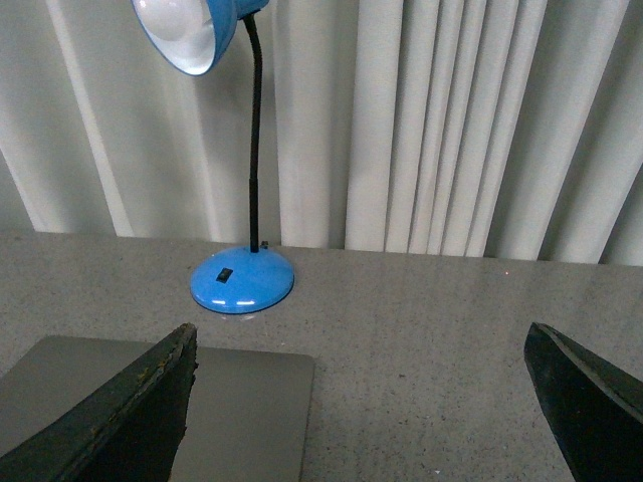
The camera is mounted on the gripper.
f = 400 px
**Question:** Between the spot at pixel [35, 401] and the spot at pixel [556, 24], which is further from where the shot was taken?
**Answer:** the spot at pixel [556, 24]

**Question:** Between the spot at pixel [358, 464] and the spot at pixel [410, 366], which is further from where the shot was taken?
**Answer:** the spot at pixel [410, 366]

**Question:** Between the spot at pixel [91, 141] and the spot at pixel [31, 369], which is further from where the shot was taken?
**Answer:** the spot at pixel [91, 141]

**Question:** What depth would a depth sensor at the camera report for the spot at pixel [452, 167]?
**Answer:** 0.537 m

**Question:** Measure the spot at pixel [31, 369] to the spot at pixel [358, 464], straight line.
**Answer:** 0.345 m

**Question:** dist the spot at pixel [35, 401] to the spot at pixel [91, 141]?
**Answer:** 0.358 m

